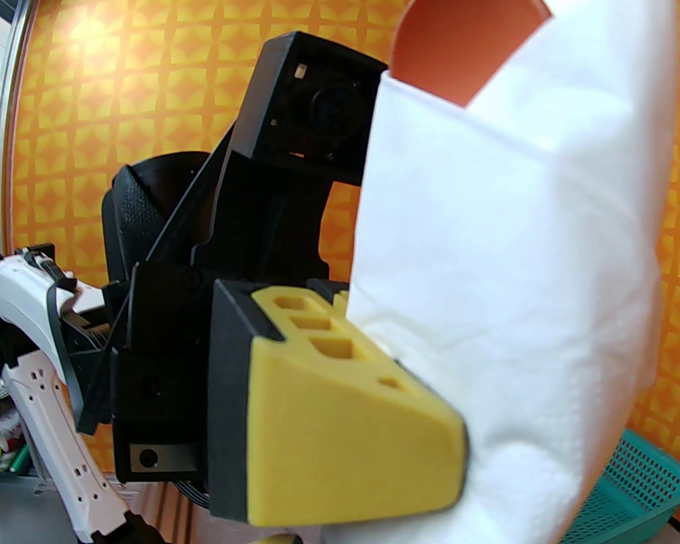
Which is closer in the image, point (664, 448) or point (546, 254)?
point (546, 254)

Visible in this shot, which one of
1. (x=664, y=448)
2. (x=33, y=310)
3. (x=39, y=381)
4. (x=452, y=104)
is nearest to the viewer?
(x=452, y=104)

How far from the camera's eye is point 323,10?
62.2cm

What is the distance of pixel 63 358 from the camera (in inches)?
8.72

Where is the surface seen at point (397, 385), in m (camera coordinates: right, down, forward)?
(0.009, 0.018, 0.072)

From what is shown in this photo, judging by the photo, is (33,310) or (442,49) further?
(33,310)

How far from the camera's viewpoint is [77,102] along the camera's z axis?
0.563m

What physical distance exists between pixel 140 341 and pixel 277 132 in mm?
69

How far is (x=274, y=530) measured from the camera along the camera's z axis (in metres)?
0.562

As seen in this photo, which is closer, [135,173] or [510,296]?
[510,296]

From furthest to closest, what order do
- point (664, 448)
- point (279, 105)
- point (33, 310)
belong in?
point (664, 448) > point (33, 310) > point (279, 105)

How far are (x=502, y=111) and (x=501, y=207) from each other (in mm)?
16

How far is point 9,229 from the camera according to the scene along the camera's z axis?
22.22 inches

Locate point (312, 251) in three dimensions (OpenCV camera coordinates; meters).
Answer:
(-0.010, -0.007, 0.160)

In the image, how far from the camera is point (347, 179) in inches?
5.42

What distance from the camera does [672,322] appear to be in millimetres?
560

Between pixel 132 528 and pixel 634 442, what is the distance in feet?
2.368

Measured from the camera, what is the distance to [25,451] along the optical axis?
63.8 centimetres

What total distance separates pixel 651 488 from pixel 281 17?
931 mm

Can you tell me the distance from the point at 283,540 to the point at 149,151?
25.33 inches

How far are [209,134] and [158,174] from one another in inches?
18.89

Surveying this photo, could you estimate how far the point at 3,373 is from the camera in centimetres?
33.4

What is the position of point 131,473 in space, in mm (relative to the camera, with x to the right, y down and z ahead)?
(-64, 58, 114)
